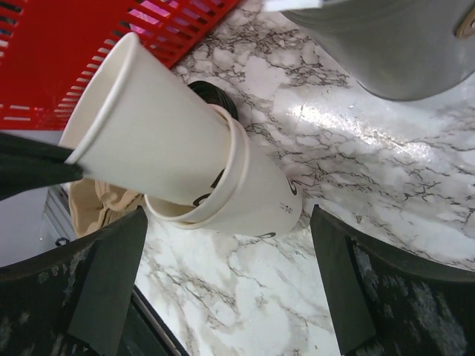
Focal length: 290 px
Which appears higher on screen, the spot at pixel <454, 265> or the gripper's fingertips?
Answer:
The gripper's fingertips.
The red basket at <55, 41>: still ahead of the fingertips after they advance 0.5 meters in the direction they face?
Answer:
No.
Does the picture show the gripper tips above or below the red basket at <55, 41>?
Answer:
Below.
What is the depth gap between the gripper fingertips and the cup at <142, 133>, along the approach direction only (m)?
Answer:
0.030 meters.
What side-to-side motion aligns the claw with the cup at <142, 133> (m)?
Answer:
0.042 meters to the left.
